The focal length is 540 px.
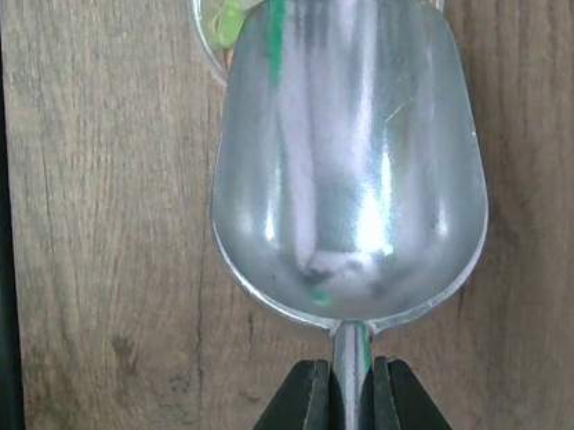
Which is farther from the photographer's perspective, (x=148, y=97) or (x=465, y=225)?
(x=148, y=97)

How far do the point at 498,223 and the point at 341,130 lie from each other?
14.8 centimetres

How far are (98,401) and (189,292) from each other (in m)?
0.063

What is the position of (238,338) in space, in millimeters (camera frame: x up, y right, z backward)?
(-54, -21, -243)

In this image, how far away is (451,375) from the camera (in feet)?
0.789

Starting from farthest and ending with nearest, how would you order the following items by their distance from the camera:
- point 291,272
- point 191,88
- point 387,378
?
point 191,88 > point 291,272 > point 387,378

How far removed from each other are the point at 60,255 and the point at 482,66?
201 millimetres

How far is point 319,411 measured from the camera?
7.4cm

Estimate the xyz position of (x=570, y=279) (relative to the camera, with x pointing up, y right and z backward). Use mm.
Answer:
(-29, 129, -234)

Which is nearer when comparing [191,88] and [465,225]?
[465,225]

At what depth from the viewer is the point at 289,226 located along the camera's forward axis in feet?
0.360

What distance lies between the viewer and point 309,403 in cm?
7.5

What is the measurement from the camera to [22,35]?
23.4cm

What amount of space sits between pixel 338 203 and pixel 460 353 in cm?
16.0

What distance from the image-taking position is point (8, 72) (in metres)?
0.235

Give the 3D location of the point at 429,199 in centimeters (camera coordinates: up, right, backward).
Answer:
(0.3, 3.0, -11.1)

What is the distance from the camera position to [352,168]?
11.1cm

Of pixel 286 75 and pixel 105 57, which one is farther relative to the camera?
pixel 105 57

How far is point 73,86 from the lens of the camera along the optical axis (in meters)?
0.235

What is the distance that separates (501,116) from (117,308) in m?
0.188

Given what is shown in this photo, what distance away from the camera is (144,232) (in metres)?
0.240

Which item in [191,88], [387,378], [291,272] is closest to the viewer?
[387,378]

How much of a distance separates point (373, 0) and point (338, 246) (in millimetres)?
56
